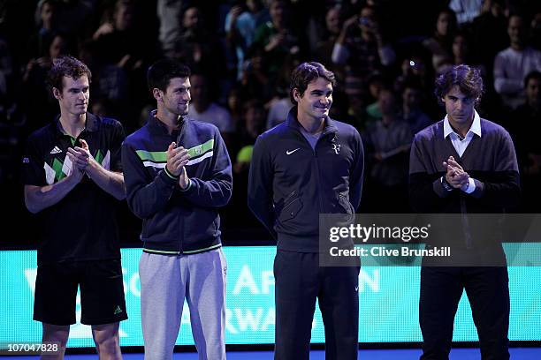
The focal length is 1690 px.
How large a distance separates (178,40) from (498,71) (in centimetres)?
342

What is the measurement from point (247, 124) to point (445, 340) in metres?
7.17

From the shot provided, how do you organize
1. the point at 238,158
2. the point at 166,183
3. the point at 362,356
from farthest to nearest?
the point at 238,158 → the point at 362,356 → the point at 166,183

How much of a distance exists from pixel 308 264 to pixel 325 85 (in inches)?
39.6

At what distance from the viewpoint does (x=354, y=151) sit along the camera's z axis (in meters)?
9.68

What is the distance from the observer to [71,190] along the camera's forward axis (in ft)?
31.6

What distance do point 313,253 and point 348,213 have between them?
341 millimetres

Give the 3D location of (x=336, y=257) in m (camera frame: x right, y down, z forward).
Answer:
(0.36, 0.42, 9.25)

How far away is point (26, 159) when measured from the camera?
990 centimetres

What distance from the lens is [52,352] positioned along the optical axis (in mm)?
9727

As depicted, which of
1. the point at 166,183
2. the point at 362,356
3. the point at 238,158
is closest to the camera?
the point at 166,183

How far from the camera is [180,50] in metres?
18.0

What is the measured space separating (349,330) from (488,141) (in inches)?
54.9

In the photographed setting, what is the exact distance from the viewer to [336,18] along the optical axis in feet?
59.5

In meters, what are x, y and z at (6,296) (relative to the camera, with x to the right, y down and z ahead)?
(-1.98, 0.88, 12.72)

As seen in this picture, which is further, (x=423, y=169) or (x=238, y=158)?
(x=238, y=158)

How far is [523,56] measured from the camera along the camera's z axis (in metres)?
17.8

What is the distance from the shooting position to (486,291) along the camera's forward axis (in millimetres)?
9508

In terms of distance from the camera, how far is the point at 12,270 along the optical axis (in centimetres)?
1280

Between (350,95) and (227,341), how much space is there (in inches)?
193

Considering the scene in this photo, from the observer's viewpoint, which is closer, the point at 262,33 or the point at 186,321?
the point at 186,321

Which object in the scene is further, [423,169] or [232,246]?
[232,246]

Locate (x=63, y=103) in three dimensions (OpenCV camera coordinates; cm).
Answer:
(-121, -44, 984)
